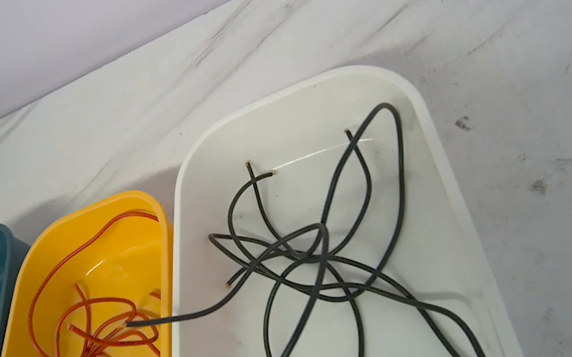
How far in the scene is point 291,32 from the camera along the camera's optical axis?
0.40m

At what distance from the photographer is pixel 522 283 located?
251 millimetres

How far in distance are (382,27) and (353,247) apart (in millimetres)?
177

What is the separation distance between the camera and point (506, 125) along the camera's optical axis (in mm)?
291

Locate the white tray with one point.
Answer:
(450, 237)

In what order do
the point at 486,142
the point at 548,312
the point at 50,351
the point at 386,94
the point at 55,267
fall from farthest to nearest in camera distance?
the point at 55,267, the point at 50,351, the point at 486,142, the point at 386,94, the point at 548,312

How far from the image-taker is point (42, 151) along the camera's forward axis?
49.9cm

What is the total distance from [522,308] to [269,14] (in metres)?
0.31

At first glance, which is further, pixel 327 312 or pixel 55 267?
pixel 55 267

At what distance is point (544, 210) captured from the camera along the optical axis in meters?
0.26

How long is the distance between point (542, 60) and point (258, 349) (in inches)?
9.76

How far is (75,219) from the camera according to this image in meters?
0.32

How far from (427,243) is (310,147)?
10.0 centimetres

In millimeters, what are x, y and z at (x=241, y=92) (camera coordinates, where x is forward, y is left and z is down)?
(395, 46, -77)

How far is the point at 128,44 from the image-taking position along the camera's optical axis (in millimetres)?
535

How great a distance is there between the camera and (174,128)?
1.354 feet

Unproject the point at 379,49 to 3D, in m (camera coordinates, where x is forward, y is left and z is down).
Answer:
(0.353, -0.069, -0.096)

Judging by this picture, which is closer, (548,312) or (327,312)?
(548,312)
